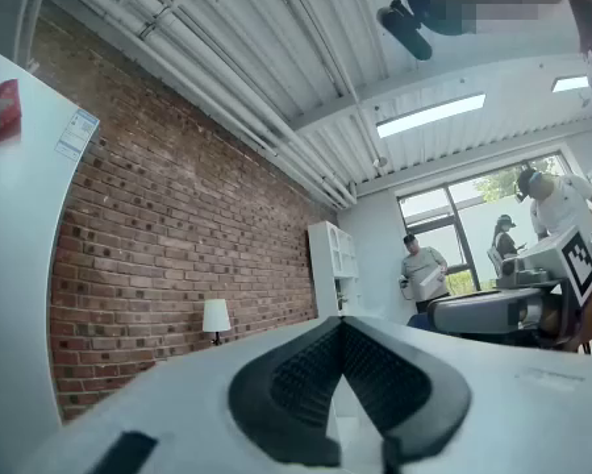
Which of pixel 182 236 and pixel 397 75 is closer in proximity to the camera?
pixel 182 236

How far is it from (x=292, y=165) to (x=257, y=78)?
3.295ft

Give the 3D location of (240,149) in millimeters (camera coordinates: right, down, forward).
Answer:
(-526, -781, 1718)

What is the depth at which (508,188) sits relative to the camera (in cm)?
208.9

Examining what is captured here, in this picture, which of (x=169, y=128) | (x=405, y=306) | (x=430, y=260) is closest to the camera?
(x=169, y=128)

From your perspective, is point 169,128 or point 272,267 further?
point 272,267

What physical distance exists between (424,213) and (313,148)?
7.189 ft

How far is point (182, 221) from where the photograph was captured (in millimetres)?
1208

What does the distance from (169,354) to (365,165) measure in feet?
10.10

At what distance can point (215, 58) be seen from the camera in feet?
3.59

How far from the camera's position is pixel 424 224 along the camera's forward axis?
285.4 cm

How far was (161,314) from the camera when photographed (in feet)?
3.27

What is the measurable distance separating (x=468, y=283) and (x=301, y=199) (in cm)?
282.3

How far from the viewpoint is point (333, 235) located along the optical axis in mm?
2497

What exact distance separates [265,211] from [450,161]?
2.92 metres

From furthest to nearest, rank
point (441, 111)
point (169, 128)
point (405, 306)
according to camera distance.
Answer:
1. point (405, 306)
2. point (441, 111)
3. point (169, 128)

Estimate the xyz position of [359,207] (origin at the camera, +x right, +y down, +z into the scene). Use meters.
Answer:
(1.123, -0.525, 3.364)

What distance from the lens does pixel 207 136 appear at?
143.2 cm

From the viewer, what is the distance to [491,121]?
5.507 feet

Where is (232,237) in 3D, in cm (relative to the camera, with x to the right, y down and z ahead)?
(-48.4, 0.8, 151.8)

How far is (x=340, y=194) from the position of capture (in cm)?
306.2

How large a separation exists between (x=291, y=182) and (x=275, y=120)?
810 mm

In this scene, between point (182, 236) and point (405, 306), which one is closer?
point (182, 236)
